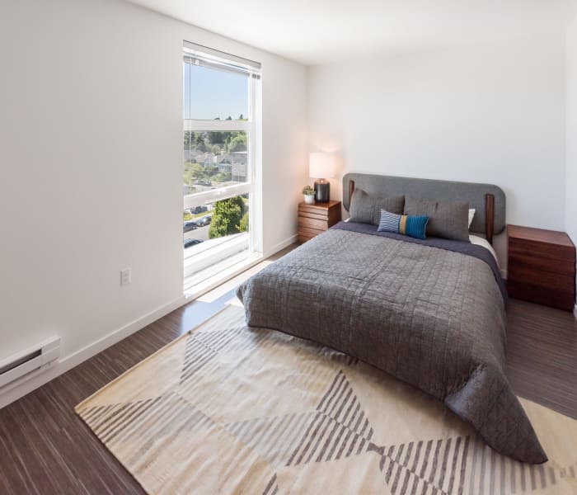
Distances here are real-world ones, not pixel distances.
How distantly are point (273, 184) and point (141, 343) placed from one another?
2.37 metres

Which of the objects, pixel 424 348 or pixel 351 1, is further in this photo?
pixel 351 1

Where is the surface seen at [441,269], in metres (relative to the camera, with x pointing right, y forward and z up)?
(1.15, 2.64, -0.16)

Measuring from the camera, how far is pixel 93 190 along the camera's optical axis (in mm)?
2301

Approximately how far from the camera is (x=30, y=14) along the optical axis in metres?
1.88

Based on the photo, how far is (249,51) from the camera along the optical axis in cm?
354

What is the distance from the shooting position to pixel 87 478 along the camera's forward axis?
156 cm

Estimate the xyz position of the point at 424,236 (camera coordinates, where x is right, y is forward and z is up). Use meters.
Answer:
(1.32, 3.42, 0.11)

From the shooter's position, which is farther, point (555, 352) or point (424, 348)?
point (555, 352)

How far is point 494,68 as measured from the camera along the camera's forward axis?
3.45m

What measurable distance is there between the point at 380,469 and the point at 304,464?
1.13 feet

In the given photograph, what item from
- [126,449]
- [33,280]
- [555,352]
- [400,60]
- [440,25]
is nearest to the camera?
[126,449]

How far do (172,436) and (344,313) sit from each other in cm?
117

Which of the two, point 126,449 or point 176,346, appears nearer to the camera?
point 126,449

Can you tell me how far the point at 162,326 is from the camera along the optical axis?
280cm

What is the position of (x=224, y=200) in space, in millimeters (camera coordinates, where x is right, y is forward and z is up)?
(-680, 3736, 505)

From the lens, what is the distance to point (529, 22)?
285cm

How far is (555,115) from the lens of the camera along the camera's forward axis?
323 centimetres

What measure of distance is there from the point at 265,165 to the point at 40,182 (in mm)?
2399

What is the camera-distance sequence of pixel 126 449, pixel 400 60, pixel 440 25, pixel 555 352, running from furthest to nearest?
pixel 400 60
pixel 440 25
pixel 555 352
pixel 126 449

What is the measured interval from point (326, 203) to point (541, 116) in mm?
2408

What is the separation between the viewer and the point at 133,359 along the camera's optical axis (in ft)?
7.81

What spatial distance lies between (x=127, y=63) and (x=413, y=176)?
308cm
